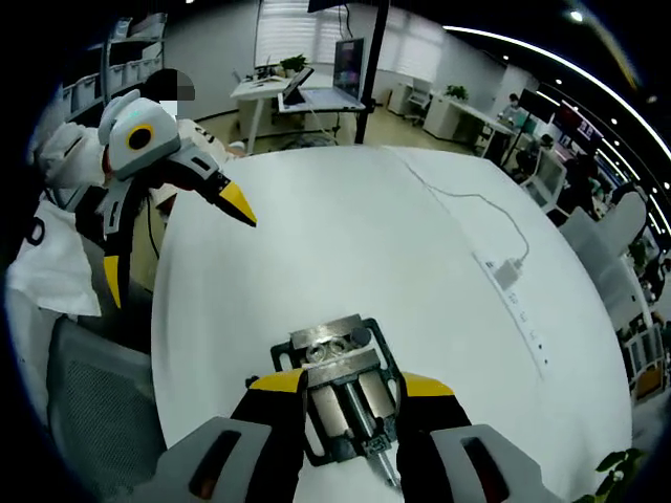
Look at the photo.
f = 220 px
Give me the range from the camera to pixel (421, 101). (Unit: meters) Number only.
3.007
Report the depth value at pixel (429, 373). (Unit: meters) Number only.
0.249
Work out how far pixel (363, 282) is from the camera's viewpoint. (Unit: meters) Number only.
0.318
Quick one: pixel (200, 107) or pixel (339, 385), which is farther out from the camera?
pixel (200, 107)
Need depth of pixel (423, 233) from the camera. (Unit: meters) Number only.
0.401
